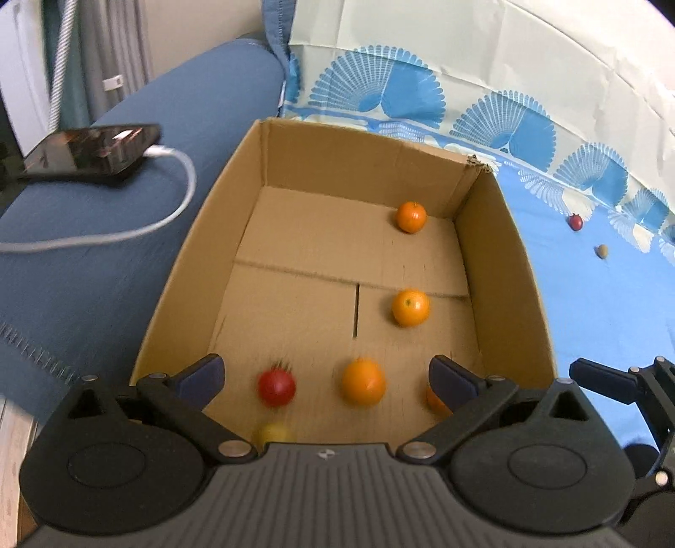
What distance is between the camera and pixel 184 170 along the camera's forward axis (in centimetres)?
24.0

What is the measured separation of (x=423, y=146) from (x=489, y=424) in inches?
12.98

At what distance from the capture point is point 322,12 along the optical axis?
423mm

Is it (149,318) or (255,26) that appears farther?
(255,26)

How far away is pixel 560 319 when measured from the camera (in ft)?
1.183

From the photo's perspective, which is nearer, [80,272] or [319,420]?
[80,272]

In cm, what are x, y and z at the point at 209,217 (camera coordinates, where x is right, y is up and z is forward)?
(-9.6, 5.1, 23.6)

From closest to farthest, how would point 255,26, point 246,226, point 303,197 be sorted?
point 246,226 < point 303,197 < point 255,26

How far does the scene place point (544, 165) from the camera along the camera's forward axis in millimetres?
569

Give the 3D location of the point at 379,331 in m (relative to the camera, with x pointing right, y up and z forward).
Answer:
(0.049, -0.049, 0.300)

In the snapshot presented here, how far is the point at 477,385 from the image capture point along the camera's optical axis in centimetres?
9.4

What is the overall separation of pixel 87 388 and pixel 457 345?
1.004 ft

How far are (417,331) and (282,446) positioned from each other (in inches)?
10.34

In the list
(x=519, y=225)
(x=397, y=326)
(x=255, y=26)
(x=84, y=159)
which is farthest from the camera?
(x=255, y=26)

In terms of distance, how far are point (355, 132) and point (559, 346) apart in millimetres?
381

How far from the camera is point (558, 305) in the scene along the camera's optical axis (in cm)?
37.5

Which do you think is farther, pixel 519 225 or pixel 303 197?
pixel 519 225

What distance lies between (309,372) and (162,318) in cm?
13.8

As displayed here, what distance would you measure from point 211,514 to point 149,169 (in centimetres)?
25.6

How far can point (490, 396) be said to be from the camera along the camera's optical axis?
8.1cm

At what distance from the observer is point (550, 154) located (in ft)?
1.792

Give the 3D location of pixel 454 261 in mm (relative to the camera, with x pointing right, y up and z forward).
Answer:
(151, 25, 358)

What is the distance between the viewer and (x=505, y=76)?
0.455m
